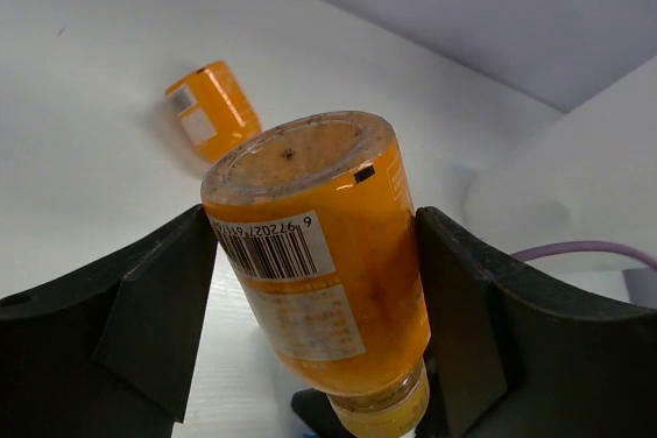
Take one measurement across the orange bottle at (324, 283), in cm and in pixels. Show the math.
Physical span ~ 5.1 cm
Edges: (250, 302), (417, 260)
Span in the image = sqrt((417 - 250)**2 + (302 - 260)**2) = 172 px
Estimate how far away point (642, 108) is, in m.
0.403
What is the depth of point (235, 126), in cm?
39.9
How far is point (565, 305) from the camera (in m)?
0.068
